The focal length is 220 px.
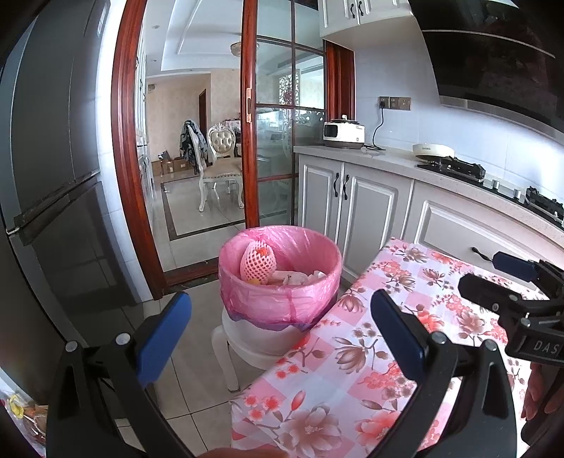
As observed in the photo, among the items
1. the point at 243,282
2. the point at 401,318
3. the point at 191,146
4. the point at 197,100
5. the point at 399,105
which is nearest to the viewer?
the point at 401,318

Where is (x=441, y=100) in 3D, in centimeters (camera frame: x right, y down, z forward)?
(89.1, -73.2, 79.3)

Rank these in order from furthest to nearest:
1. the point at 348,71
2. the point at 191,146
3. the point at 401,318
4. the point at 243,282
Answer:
1. the point at 191,146
2. the point at 348,71
3. the point at 243,282
4. the point at 401,318

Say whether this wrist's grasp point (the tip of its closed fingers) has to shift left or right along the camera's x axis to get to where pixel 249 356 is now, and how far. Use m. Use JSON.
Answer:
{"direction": "left", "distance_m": 0.075}

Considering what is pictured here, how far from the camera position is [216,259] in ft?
5.35

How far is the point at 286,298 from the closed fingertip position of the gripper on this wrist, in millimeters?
206

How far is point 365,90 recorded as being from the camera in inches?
51.06

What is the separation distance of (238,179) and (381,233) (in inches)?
78.26

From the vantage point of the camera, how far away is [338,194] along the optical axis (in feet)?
3.59

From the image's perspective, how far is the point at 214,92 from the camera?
397.5cm

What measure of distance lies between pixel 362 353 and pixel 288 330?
137 mm

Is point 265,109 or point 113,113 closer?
point 113,113

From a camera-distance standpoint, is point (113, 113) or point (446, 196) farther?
point (113, 113)

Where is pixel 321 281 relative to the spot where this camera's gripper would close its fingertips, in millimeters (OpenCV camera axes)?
(64, 44, 205)

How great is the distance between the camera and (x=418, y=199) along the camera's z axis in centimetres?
71.6

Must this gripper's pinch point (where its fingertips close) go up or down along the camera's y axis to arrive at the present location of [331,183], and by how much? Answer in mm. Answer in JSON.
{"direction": "up", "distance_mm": 297}

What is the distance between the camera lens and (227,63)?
11.851ft

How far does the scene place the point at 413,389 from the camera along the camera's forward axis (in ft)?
0.68

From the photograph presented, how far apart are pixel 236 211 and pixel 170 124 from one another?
3874 millimetres

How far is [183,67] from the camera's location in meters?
3.17

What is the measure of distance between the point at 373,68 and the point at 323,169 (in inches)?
37.77

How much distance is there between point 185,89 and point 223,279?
580.1 cm

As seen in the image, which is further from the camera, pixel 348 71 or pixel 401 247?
pixel 348 71

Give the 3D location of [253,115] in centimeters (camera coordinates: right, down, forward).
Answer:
(-16.8, -71.0, 118.3)

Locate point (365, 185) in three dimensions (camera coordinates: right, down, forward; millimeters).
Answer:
(387, -215, 938)

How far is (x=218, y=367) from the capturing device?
81.1 centimetres

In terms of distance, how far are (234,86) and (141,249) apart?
4.59m
